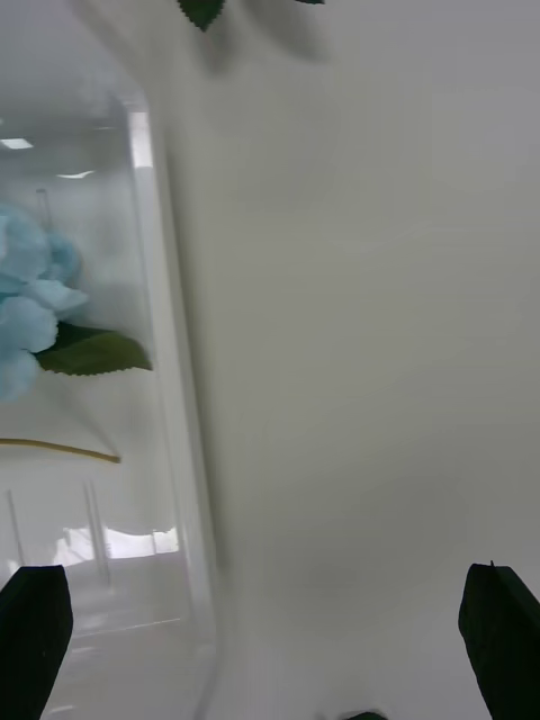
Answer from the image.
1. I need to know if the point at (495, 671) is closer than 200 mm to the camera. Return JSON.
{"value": true}
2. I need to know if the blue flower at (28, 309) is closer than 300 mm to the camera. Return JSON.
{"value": true}
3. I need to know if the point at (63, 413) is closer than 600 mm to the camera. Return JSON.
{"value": true}
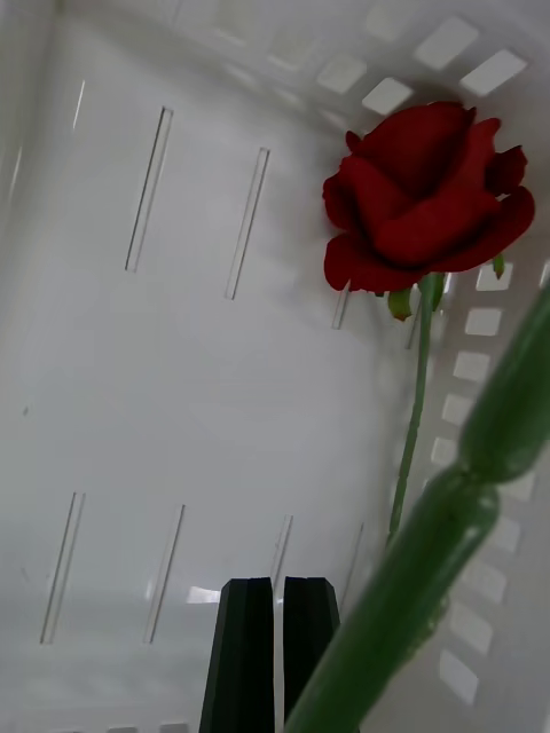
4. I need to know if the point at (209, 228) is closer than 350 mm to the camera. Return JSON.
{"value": true}
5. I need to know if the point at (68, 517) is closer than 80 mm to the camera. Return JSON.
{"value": false}
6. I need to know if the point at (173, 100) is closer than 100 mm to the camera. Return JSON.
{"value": false}
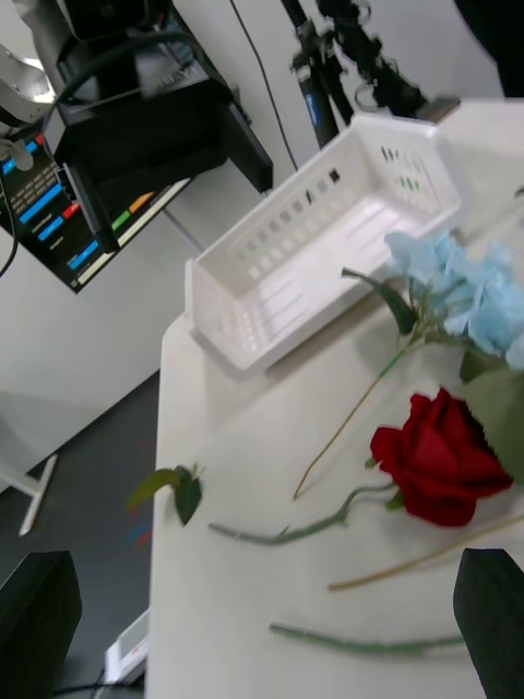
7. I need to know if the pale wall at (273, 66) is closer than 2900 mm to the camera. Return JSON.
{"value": true}
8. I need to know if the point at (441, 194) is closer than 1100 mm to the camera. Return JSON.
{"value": true}
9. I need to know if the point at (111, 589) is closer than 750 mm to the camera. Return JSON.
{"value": false}
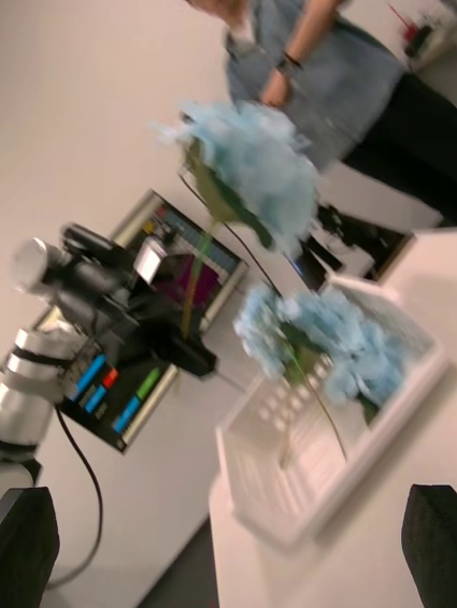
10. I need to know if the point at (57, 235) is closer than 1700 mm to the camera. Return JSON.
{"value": false}
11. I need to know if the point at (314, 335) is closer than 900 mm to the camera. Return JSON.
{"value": true}
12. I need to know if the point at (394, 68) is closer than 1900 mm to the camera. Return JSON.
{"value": true}
